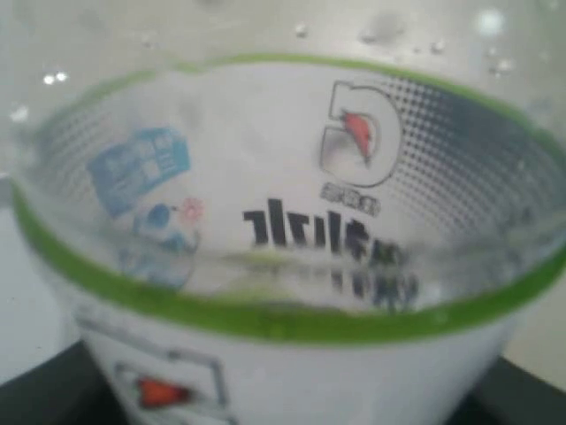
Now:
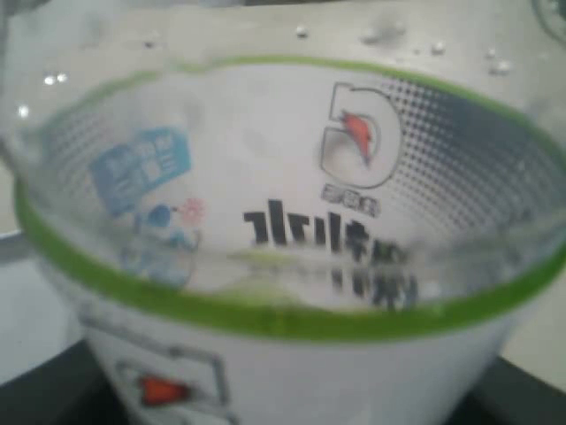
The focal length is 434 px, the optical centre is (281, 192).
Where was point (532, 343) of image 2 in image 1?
[543, 334]
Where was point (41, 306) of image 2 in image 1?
[15, 258]
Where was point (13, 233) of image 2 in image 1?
out of view
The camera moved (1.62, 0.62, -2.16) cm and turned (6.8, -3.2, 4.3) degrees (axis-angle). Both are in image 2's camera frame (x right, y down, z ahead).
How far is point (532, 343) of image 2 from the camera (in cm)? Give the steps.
Same point in image 1: (543, 334)
Lens distortion: small
Without the rotation = (543, 334) rotated by (-6.8, 3.2, -4.3) degrees = (604, 377)
Disparity in x = 604 - 532 = 72 px
Pixels from centre = 604 - 281 = 323 px
Depth = (focal length * move right - pixels from centre * move ahead) / disparity = (434 * 1.62 - 323 * (-2.16)) / 72 = (703.08 - (-697.68)) / 72 = 1400.76 / 72 = 19.5 cm
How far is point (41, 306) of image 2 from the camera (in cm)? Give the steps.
Same point in image 1: (15, 258)
Lens distortion: small
Without the rotation = (15, 258) rotated by (-6.8, 3.2, -4.3) degrees = (48, 328)
Disparity in y = 328 - 306 = 22 px
Pixels from centre = 328 - 192 = 136 px
Depth = (focal length * move down - pixels from centre * move ahead) / disparity = (434 * 0.62 - 136 * (-2.16)) / 22 = (269.08 - (-293.76)) / 22 = 562.84 / 22 = 25.6 cm
